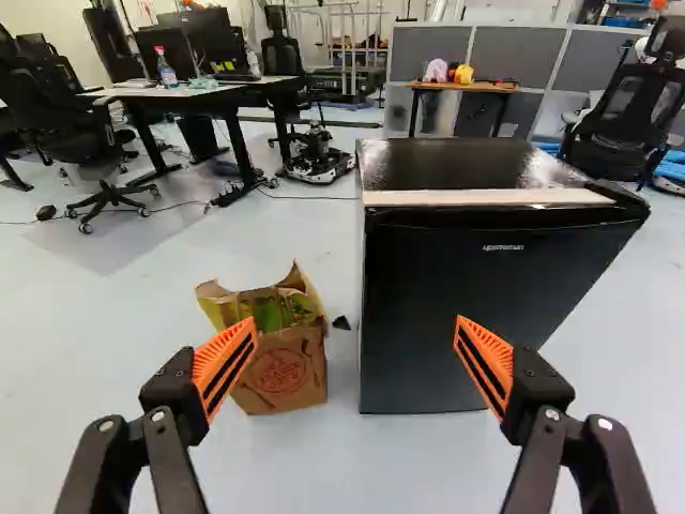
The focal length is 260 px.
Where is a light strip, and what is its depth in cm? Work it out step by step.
Pixel: (483, 197)
Edges: (362, 200), (604, 196)
Span in the image = √((604 − 362)² + (200 − 196)²) = 242 px
Actual span ≈ 41.4 cm
Depth = focal length × actual span / span in the image = 260 × 41.4 / 242 = 44.5 cm
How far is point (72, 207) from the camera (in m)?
1.910
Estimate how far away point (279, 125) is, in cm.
224.4
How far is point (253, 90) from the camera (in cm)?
155.1
